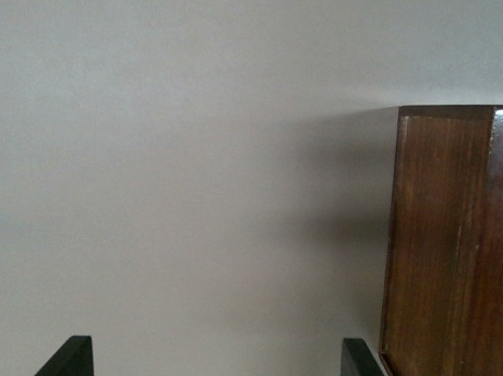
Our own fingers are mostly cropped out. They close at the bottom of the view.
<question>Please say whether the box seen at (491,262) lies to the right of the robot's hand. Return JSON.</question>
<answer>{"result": true}</answer>
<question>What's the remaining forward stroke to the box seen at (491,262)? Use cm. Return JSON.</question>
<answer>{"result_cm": 18.2}</answer>
